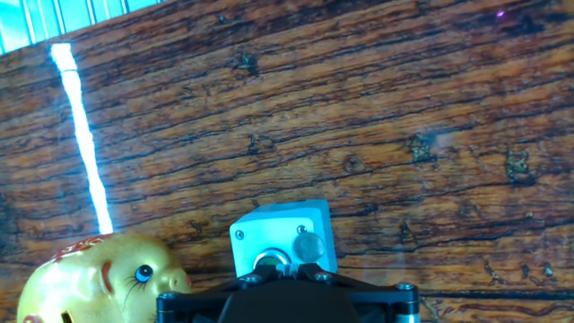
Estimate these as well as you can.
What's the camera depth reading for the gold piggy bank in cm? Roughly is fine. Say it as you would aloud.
thirty-three centimetres
